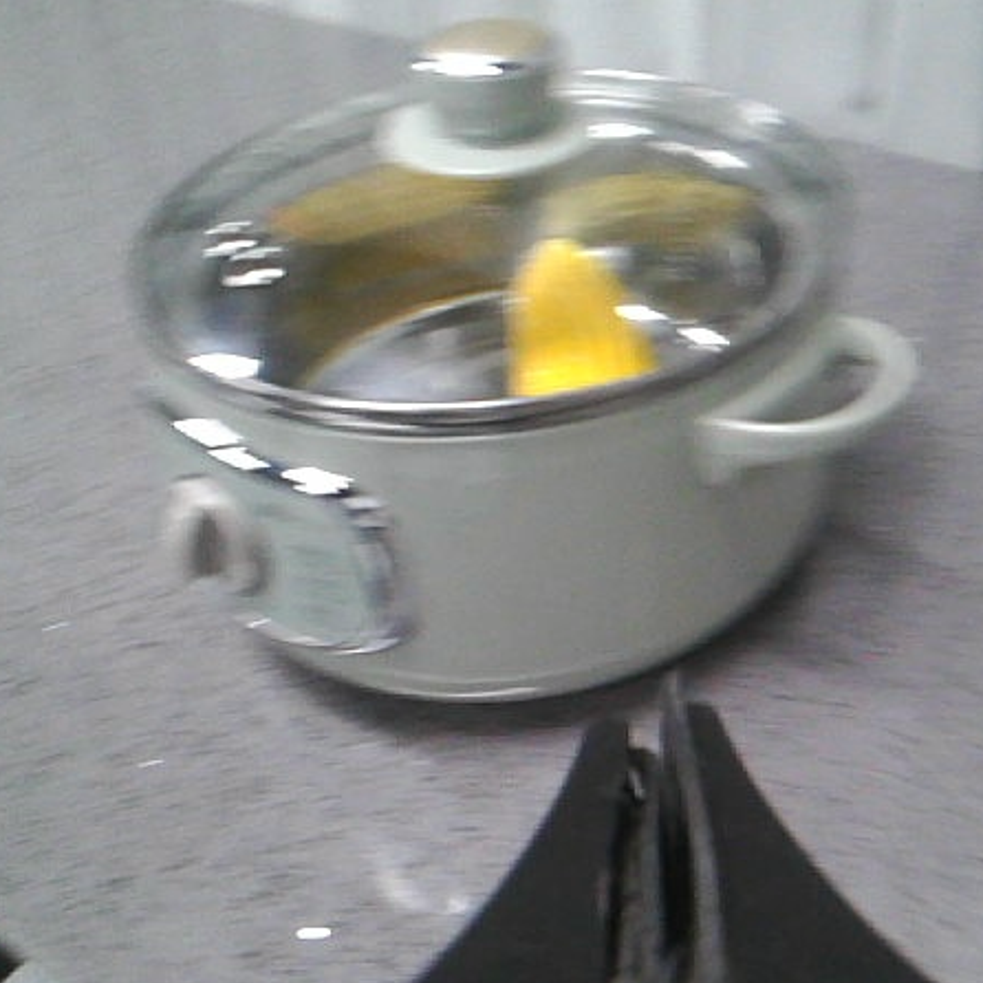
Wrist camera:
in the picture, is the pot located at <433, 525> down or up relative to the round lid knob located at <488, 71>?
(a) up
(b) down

b

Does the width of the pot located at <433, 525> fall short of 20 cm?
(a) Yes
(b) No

b

